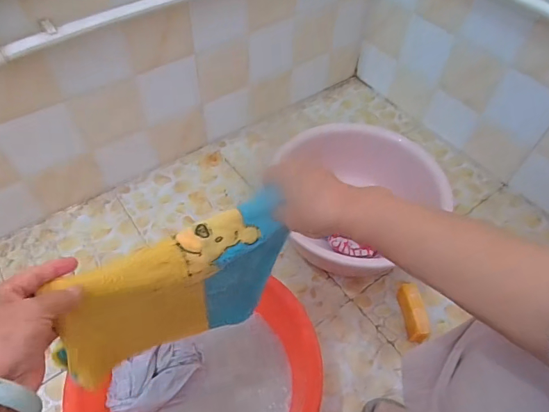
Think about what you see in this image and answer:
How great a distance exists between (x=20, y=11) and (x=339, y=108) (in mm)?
838

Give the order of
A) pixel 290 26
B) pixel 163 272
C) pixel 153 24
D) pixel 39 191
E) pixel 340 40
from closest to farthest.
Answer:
1. pixel 163 272
2. pixel 153 24
3. pixel 39 191
4. pixel 290 26
5. pixel 340 40

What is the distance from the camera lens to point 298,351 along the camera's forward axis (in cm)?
69.9

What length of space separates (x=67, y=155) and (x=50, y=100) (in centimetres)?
16.1

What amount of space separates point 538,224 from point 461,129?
0.305 m

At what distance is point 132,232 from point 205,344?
357 mm

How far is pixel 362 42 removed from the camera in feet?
3.888

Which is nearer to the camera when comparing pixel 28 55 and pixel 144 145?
pixel 28 55

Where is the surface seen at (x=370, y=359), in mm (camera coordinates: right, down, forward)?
(188, 302, 784)

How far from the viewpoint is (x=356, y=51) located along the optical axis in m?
1.212

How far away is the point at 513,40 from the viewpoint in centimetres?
85.3

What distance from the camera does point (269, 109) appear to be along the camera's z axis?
3.849ft

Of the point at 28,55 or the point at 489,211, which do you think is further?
the point at 489,211

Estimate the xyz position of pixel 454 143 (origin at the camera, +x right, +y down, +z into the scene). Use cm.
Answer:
(50.1, -17.3, 110.9)

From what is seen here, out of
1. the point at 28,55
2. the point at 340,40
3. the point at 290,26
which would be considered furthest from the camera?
the point at 340,40

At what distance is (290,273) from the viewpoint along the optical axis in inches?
35.27

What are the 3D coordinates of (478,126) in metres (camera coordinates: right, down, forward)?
(0.529, -0.206, 1.032)

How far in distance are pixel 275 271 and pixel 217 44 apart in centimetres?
54.0

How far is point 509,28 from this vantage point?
84.8 cm

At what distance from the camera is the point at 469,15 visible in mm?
914

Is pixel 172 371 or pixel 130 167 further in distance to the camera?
pixel 130 167

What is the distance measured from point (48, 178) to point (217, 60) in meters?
0.480

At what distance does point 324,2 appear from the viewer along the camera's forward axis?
1043mm
